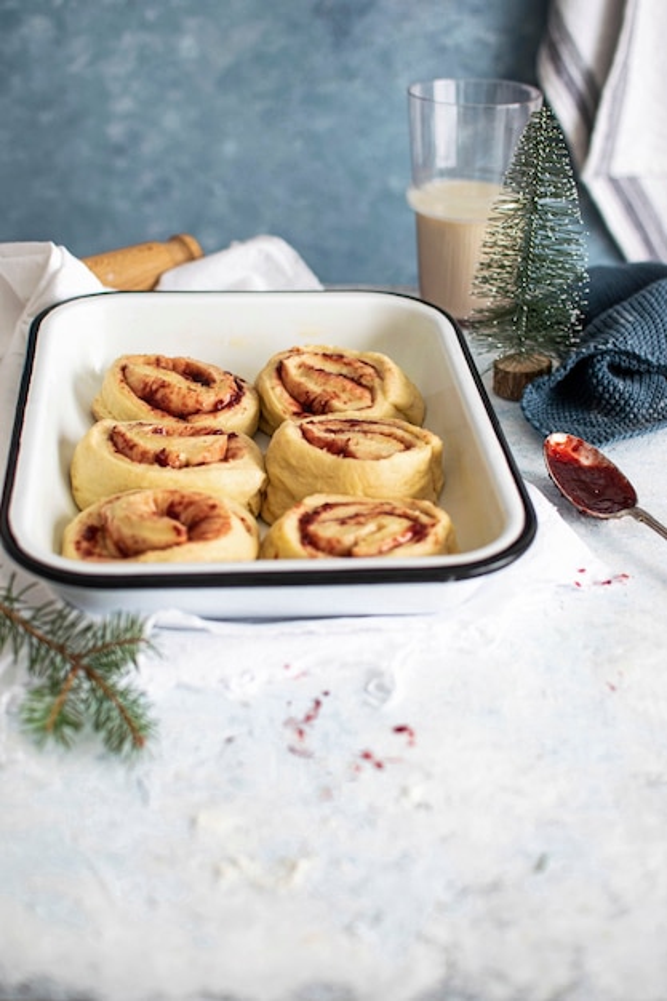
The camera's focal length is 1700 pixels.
> Would you say the golden baked dough near [359, 530] or the white cloth napkin near [243, 269] is farther from the camera?
white cloth napkin
> depth from camera for the wooden rolling pin
(in centimetres)
98.6
> How long is the clear drinking glass near [459, 175] in actual size? (in centimetres)
13.4
